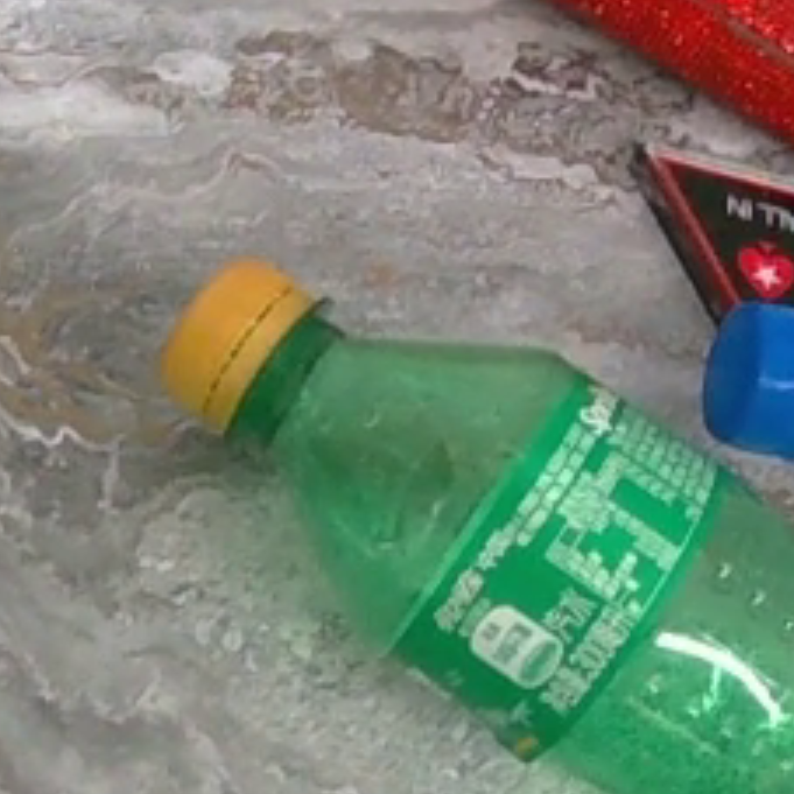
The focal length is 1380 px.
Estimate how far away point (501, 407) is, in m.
0.23
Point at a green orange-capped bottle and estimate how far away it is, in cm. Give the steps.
Position in the image: (666, 620)
Opposite edges: (489, 723), (679, 438)
Apparent size = sqrt((679 - 489)^2 + (723 - 438)^2) = 343 px
Actual size: about 5.7 cm
Depth = focal length * actual size / apparent size = 1380 * 5.7 / 343 = 22.9 cm
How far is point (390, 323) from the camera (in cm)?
29.6
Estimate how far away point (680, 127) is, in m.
0.35
